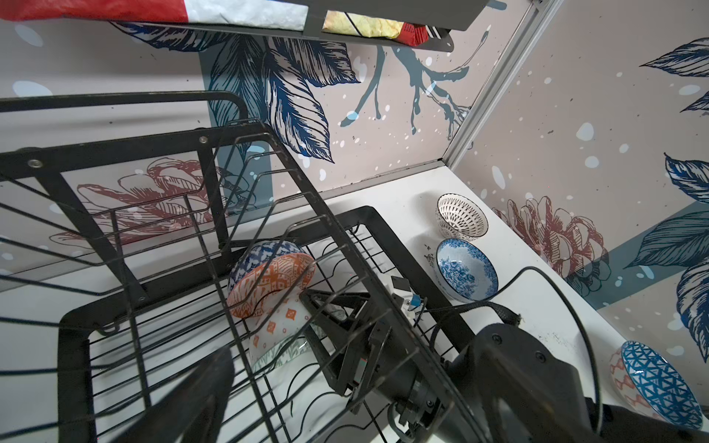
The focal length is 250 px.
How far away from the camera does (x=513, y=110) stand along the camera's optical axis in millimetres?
629

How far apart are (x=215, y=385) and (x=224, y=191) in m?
0.41

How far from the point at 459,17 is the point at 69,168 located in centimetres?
35.1

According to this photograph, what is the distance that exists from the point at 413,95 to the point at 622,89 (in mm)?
386

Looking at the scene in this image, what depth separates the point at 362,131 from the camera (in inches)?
21.14

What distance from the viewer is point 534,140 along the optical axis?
609mm

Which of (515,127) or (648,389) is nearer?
(648,389)

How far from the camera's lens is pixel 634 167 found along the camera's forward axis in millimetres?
484

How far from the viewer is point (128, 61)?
0.27 metres

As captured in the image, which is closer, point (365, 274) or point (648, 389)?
point (365, 274)

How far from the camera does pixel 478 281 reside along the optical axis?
47.1cm

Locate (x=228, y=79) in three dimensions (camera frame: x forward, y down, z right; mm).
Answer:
(334, -171, -167)

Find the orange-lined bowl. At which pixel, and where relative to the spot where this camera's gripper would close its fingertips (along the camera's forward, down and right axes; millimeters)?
(269, 283), offset (194, 22, -97)

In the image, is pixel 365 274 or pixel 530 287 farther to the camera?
pixel 530 287

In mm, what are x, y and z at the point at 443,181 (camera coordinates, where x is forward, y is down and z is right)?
(695, -91, 251)

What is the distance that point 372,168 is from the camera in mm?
640

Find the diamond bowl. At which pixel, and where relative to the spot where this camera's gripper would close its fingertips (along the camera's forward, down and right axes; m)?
(282,326), offset (0.192, 0.067, -0.081)

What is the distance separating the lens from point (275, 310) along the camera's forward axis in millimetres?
278

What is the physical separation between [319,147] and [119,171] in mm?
306
